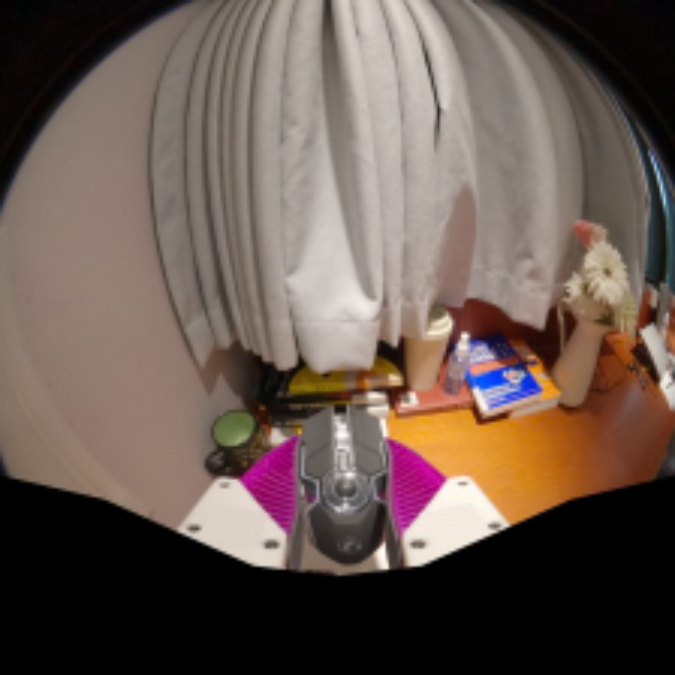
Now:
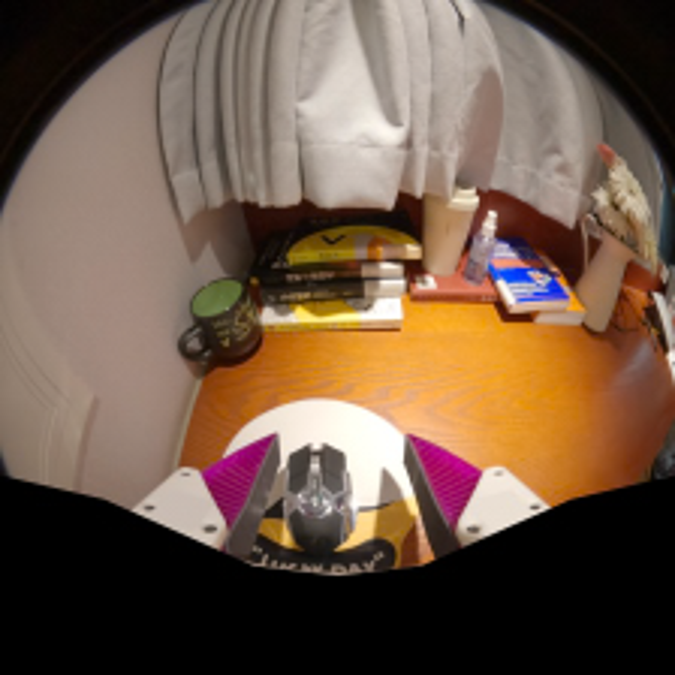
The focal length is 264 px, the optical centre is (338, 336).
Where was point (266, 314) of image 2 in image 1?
[274, 435]
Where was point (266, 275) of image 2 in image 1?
[272, 403]
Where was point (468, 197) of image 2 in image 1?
[442, 327]
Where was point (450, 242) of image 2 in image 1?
[428, 365]
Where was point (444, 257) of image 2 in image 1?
[424, 376]
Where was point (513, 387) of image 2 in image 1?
[483, 482]
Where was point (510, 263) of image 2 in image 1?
[487, 367]
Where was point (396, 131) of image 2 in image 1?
[371, 304]
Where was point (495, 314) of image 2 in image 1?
[472, 418]
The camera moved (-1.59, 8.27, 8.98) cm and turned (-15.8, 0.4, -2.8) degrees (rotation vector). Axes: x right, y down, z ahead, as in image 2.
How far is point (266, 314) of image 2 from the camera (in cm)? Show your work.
Same point in image 1: (274, 435)
Lens distortion: too large to triangulate
Depth ≈ 40.4 cm
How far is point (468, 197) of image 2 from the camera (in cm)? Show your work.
Same point in image 1: (442, 327)
Lens distortion: too large to triangulate
Depth ≈ 31.7 cm
